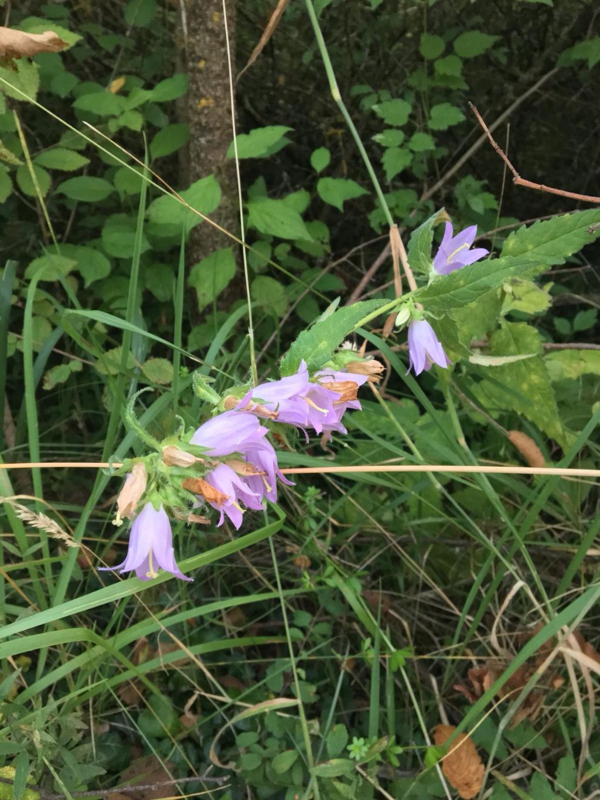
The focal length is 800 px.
Tell me the distance from the camera to the drooping flower bell at column 150, row 545.
A. 69.6 cm
B. 15.0 cm
C. 32.3 cm

C.

Of the surface at column 407, row 677 and the green leaf at column 470, row 283, which sits deeper in the scene?
A. the green leaf at column 470, row 283
B. the surface at column 407, row 677

B.

The surface at column 452, row 249 and the surface at column 275, row 398: which of them is farther from the lens?
A. the surface at column 452, row 249
B. the surface at column 275, row 398

A.

Please report the distance between the lens and the surface at column 317, row 400.
A. 62.0 cm
B. 20.5 cm
C. 107.7 cm
D. 35.6 cm

D.

